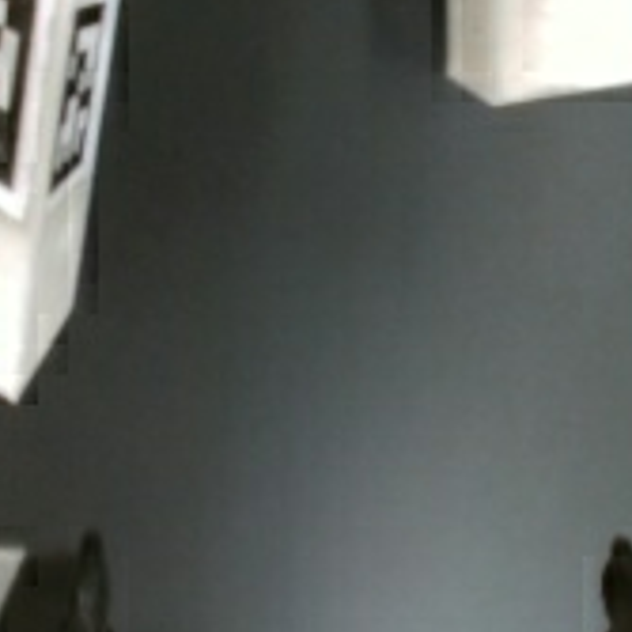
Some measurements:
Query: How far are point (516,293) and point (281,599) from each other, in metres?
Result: 0.074 metres
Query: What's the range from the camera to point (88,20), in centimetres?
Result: 11.1 centimetres
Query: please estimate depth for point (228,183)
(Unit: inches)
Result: 5.4 inches
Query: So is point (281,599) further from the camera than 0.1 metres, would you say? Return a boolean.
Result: true
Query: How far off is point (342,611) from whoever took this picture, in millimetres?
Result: 159 millimetres
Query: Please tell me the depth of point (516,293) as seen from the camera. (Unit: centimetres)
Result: 14.6 centimetres
